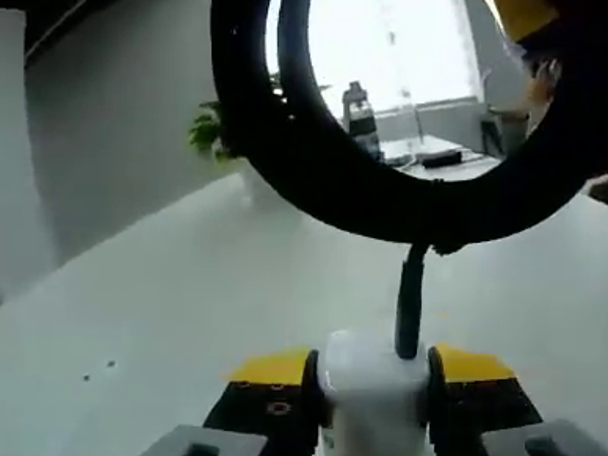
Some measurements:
Q: Determine whether the white charger near column 373, row 405 is positioned farther from the camera than the white desk near column 129, row 334. Yes or no?
A: No
Q: Is the distance from the camera to the surface at column 400, row 58 smaller than the distance from the camera to the surface at column 245, row 403? Yes or no?
A: No
Q: For this image, determine the depth of the surface at column 275, row 397. Use metres.
A: 0.083m
Q: How far back from the lens is the surface at column 141, row 191, in metres?
A: 2.519m
Q: Between the white charger near column 373, row 405 and the white desk near column 129, row 334, how far is it, in metres?
A: 0.343m
Q: Between the surface at column 400, row 58 and the surface at column 245, row 403, how far is it, in metres?
A: 2.267m
